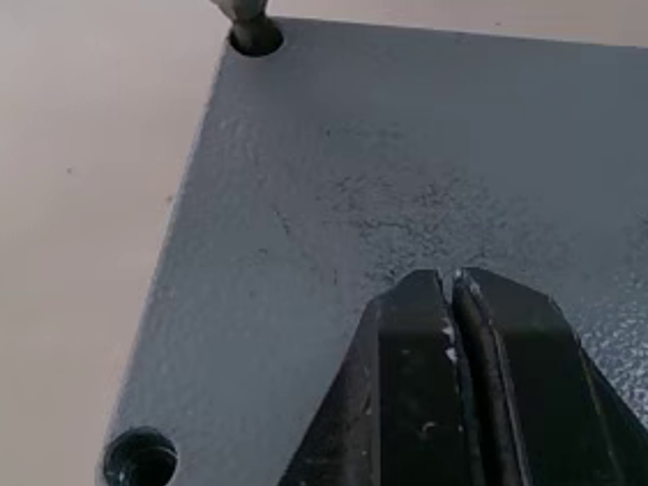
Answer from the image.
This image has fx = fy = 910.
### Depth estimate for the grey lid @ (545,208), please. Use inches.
About 4.3 in.

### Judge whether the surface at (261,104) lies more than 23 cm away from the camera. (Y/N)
N.

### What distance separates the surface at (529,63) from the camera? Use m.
About 0.121 m.

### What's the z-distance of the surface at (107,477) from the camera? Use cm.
About 9.2 cm.

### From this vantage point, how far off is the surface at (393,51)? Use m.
About 0.122 m.

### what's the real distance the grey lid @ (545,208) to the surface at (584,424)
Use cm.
About 4.5 cm.

